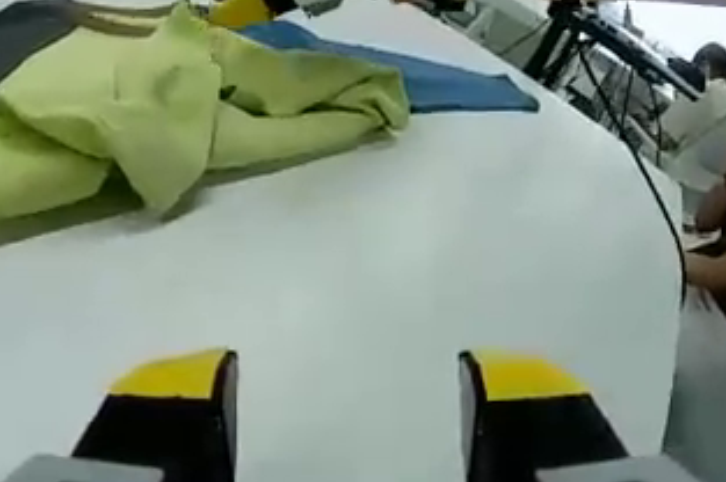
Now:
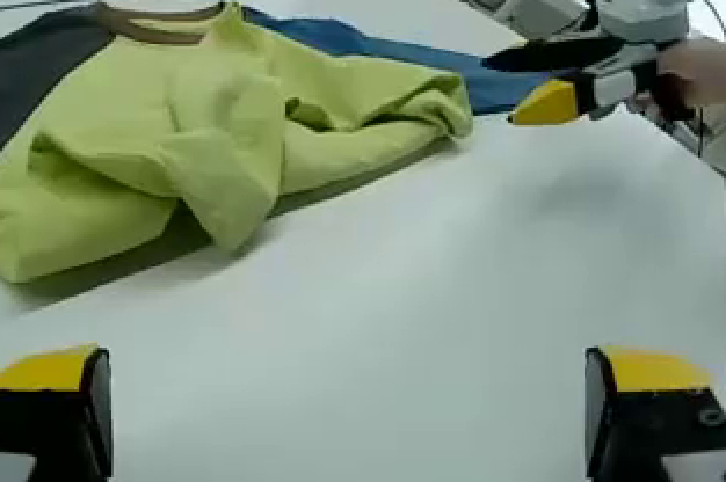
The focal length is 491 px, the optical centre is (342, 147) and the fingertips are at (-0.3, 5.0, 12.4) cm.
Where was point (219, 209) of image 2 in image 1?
[150, 173]
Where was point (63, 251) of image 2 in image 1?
[8, 201]
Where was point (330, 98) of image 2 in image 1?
[268, 87]
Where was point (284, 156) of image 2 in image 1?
[215, 132]
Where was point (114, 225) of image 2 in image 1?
[55, 182]
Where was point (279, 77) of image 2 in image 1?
[221, 65]
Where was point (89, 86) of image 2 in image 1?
[45, 65]
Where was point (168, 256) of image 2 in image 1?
[104, 214]
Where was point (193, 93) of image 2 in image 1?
[136, 72]
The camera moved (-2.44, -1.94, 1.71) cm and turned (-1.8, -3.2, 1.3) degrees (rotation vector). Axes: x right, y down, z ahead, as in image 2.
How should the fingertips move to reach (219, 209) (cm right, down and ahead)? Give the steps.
Same point in image 1: (150, 173)
Lens distortion: small
Without the rotation = (150, 173) rotated by (1.8, 3.2, -1.3) degrees = (182, 161)
Shift in y = 161 - 209 = -48 px
Pixels from centre = 161 - 147 = 14 px
Depth = (focal length * move down - pixels from centre * move ahead) / shift = (491 * (-1.94) - 14 * 1.71) / (-48) = (-952.54 - 23.94) / (-48) = -976.48 / (-48) = 20.3 cm
Right of the camera: about -5.3 cm
Down from the camera: about 2.7 cm
From the fingertips = (right, down, depth) - fingertips = (-5.3, 2.7, 20.3) - (-0.3, 5.0, 12.4) = (-5.0, -2.3, 7.9) cm
Would closing now pinch that exact spot? no
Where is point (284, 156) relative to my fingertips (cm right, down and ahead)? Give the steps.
Same point in image 1: (215, 132)
Lens distortion: small
Without the rotation = (215, 132) rotated by (1.8, 3.2, -1.3) degrees = (243, 119)
Shift in x = 243 - 284 = -41 px
Pixels from centre = 243 - 342 = -99 px
Depth = (focal length * move right - pixels from centre * move ahead) / shift = (491 * (-2.44) - (-99) * 1.71) / (-41) = (-1198.04 - (-169.29)) / (-41) = -1028.75 / (-41) = 25.1 cm
Right of the camera = (x - centre x) * depth / focal length = (284 - 342) * 25.1 / 491 = -3.0 cm
Down from the camera = (y - centre y) * depth / focal length = (156 - 147) * 25.1 / 491 = 0.5 cm
From the fingertips = (right, down, depth) - fingertips = (-3.0, 0.5, 25.1) - (-0.3, 5.0, 12.4) = (-2.7, -4.5, 12.7) cm
Would closing now pinch that exact spot? no
